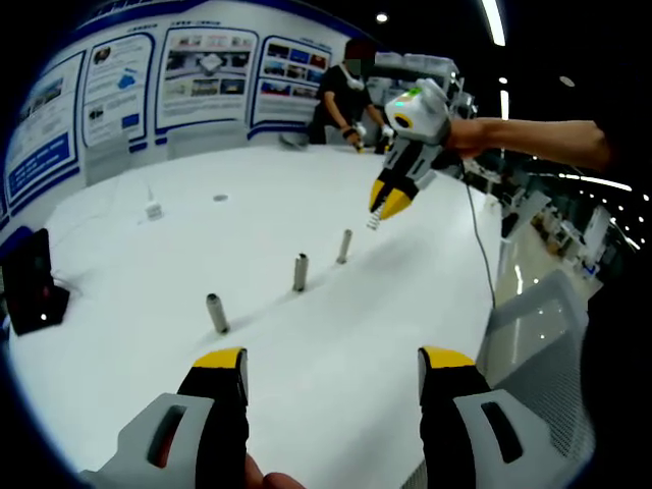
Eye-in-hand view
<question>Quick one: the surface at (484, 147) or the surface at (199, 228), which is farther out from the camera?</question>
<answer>The surface at (199, 228).</answer>
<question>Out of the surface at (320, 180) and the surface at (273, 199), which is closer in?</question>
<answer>The surface at (273, 199) is closer.</answer>
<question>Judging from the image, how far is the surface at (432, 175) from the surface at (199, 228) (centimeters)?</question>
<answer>roughly 40.2 centimetres</answer>
